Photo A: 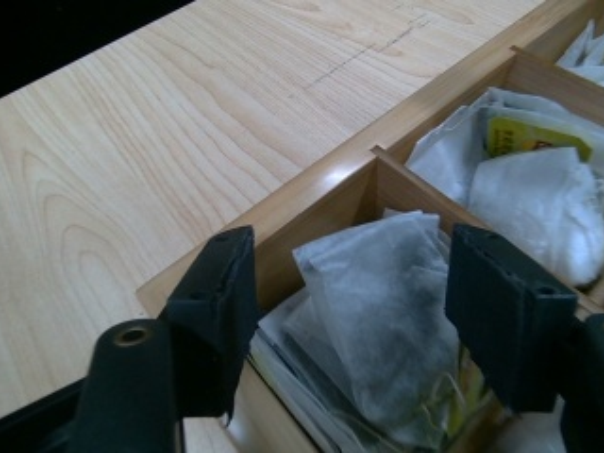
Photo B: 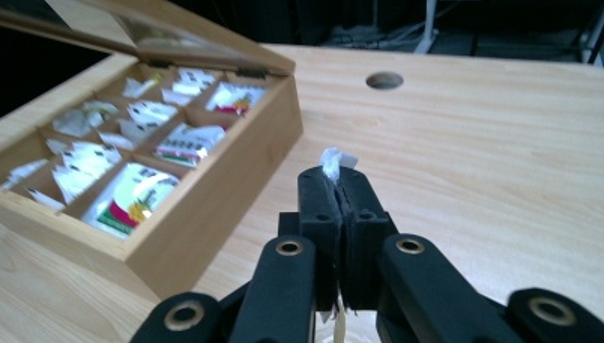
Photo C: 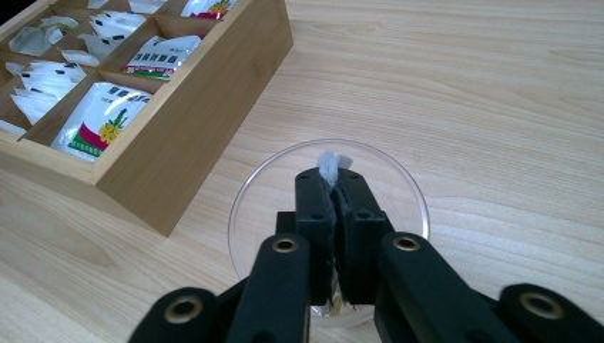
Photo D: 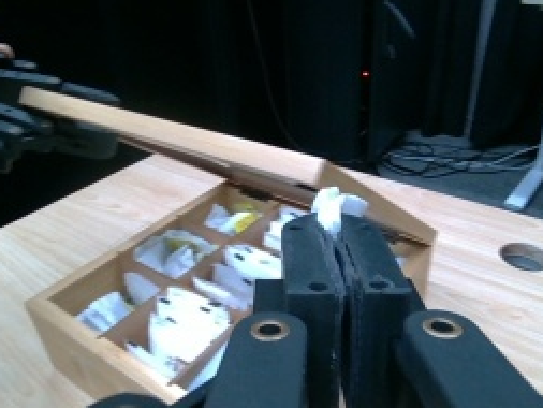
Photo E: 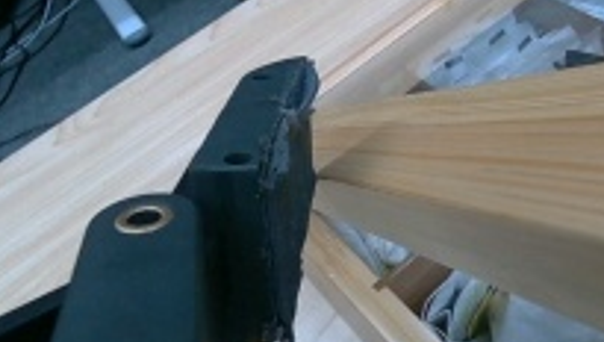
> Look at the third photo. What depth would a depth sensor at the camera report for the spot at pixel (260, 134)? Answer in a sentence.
It's roughly 10.4 in from the lens.
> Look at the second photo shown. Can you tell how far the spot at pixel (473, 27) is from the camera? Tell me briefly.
Roughly 75.5 in from the viewpoint.
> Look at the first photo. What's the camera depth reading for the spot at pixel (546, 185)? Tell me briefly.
Roughly 4.5 in.
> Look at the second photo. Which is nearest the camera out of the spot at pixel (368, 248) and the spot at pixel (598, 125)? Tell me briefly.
The spot at pixel (368, 248), I think.
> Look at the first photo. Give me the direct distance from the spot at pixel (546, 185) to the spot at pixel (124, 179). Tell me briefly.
Straight line: 8.2 in.
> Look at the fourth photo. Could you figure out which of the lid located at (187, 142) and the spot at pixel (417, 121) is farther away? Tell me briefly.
Probably the spot at pixel (417, 121).
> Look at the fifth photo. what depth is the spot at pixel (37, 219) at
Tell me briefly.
Looks like 15.6 in.
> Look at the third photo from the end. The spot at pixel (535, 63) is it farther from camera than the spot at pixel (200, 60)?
yes
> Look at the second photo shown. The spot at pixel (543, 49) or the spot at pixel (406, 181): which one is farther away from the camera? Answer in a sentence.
The spot at pixel (543, 49) is the more distant one.
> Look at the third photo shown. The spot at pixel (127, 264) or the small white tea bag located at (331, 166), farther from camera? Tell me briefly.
The spot at pixel (127, 264), by depth.
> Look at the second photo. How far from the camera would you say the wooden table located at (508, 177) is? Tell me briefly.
Around 11.5 in.
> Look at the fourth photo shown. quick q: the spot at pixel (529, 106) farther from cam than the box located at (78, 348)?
yes
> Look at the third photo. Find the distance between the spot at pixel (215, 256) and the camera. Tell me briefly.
Roughly 8.2 in.
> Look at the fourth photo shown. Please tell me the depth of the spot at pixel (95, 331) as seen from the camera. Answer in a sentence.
The depth is 12.5 in.
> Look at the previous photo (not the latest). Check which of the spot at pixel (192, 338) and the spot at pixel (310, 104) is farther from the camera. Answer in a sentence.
The farther one is the spot at pixel (310, 104).
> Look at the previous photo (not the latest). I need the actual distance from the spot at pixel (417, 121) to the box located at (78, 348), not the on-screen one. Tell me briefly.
Just about 90.2 in.
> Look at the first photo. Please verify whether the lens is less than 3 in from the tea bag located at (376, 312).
no
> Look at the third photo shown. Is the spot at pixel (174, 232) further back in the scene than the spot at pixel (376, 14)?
no
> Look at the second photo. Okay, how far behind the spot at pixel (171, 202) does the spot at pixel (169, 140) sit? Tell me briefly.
Around 2.7 in, I think.
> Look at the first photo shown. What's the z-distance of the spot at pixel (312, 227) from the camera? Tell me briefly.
4.8 in from the camera.
